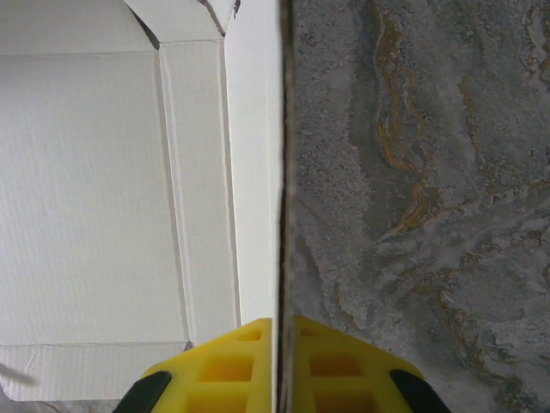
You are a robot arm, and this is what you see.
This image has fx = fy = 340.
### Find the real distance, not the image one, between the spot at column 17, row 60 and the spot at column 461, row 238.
28.1 centimetres

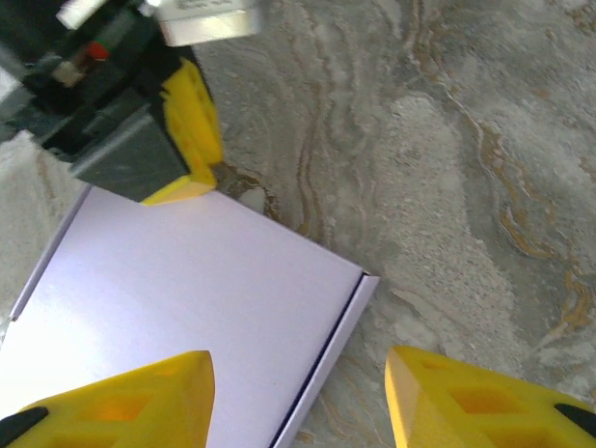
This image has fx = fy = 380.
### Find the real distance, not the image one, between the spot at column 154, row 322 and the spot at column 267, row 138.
14.3 centimetres

